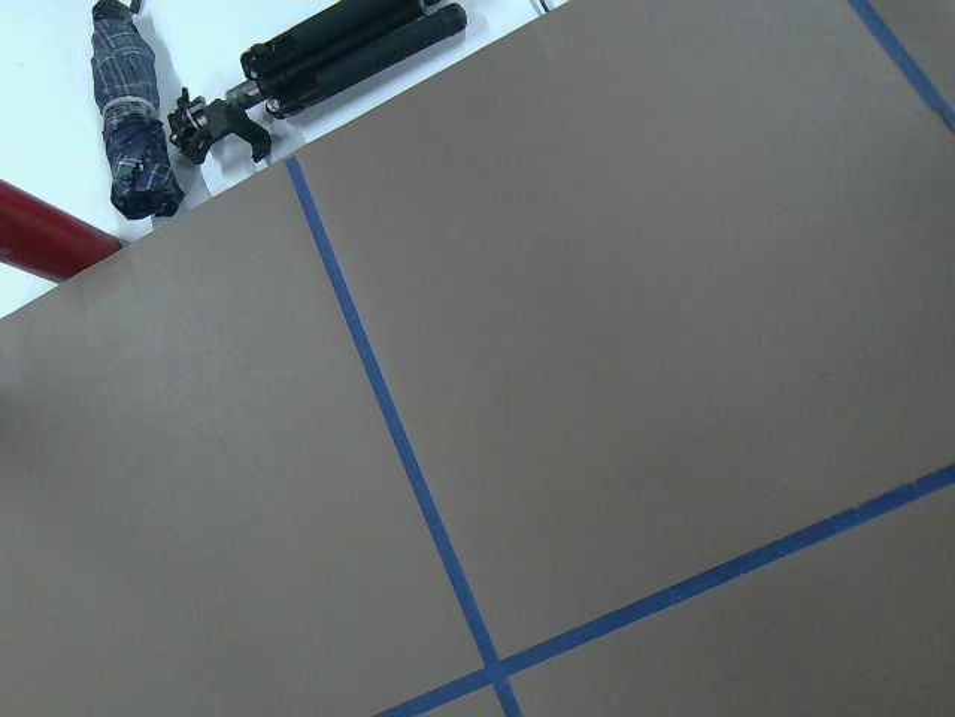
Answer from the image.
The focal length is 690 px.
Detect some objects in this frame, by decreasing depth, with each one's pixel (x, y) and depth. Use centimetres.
- folded plaid umbrella: [127, 97], 65.6 cm
- black tripod: [348, 42], 62.0 cm
- red cylinder: [38, 238], 58.1 cm

